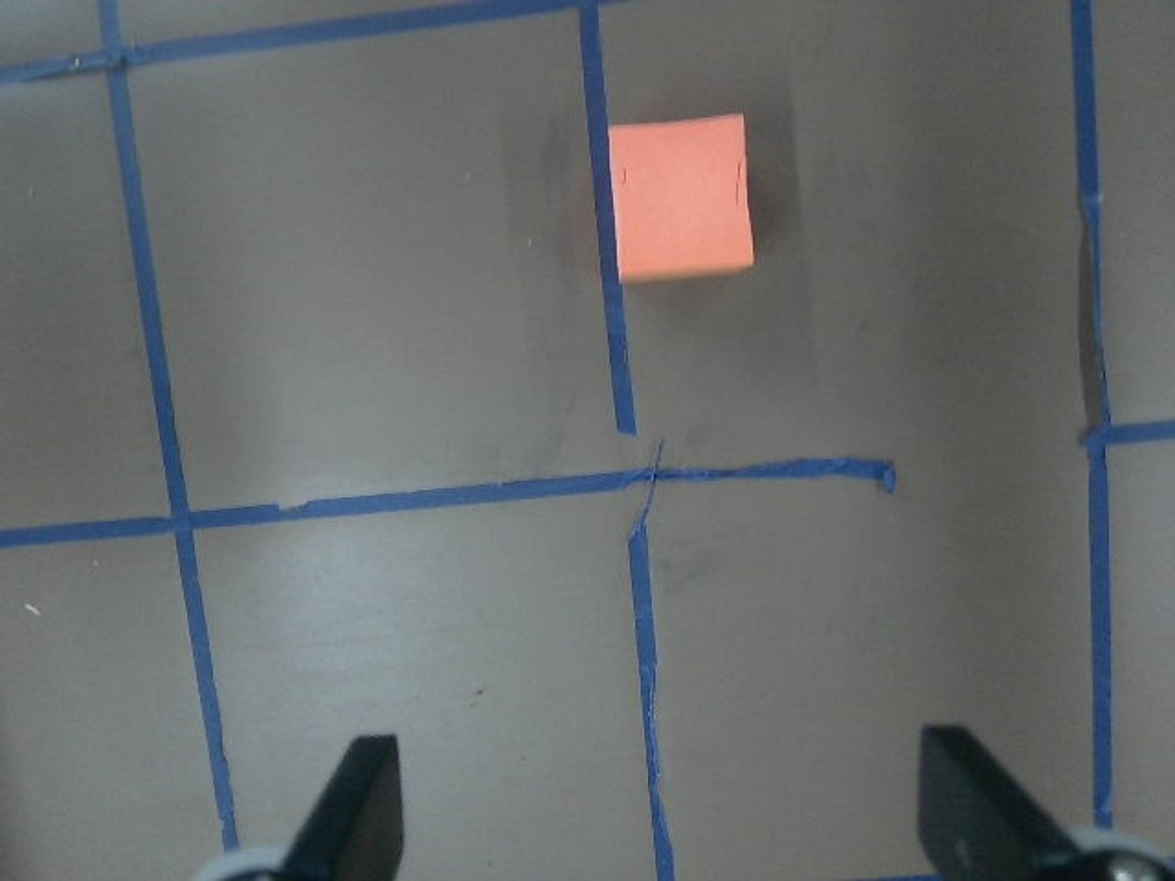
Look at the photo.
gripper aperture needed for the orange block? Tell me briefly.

I'd say 5.8 cm.

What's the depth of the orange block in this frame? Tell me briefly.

About 37.8 cm from the camera.

